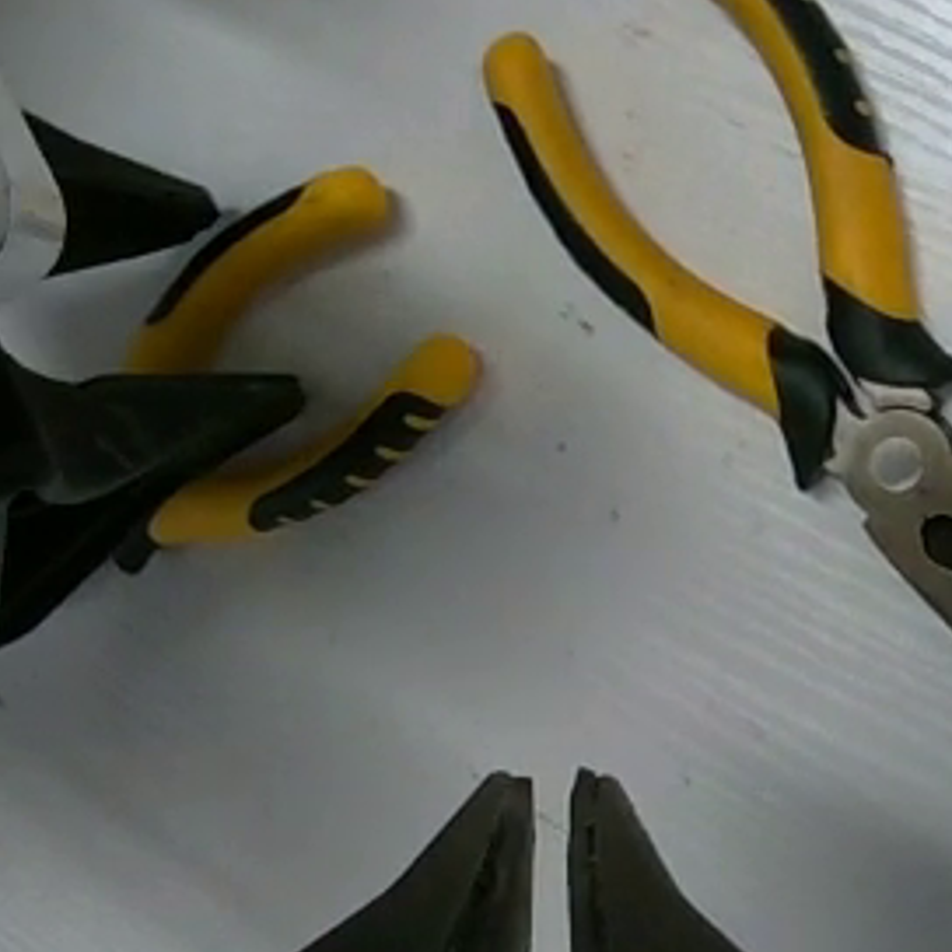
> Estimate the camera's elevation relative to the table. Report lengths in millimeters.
It's 240 mm up.
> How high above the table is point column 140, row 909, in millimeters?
Its height is 0 mm.
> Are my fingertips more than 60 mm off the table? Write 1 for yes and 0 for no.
1
